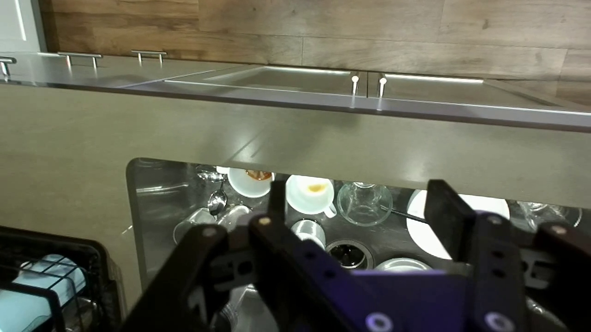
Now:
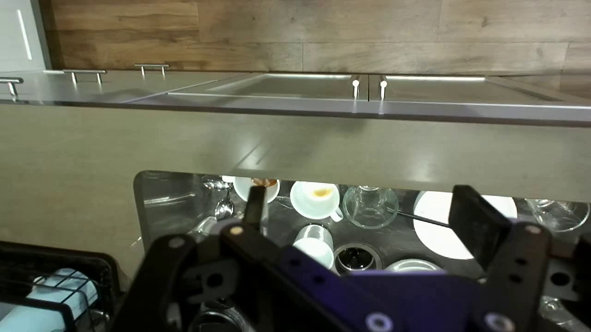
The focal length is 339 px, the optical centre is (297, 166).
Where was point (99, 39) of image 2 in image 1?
[95, 24]
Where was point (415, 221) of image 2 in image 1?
[408, 220]
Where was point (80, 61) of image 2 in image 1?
[75, 45]
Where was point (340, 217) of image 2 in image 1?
[333, 214]
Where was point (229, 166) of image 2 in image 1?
[225, 157]
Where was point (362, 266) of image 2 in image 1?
[353, 264]
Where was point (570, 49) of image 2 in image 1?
[568, 55]
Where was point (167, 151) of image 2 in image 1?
[162, 140]
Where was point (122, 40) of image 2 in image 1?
[119, 25]
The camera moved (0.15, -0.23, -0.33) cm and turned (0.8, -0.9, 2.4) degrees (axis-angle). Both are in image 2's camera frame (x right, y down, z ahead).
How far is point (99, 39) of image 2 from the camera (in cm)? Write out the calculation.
Same point in image 1: (95, 24)
Lens distortion: small
Corrected for the turn = (95, 24) rotated by (-0.8, 0.9, -2.4) degrees = (98, 39)
Shift in x = 98 − 99 = -1 px, too small to triangulate
Estimated depth ≈ 155.4 cm
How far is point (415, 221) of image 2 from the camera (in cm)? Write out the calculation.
Same point in image 1: (408, 220)
Lens distortion: small
Corrected for the turn = (408, 220) rotated by (-0.8, 0.9, -2.4) degrees = (416, 220)
Shift in x = 416 − 415 = 1 px, too small to triangulate
Estimated depth ≈ 60.7 cm
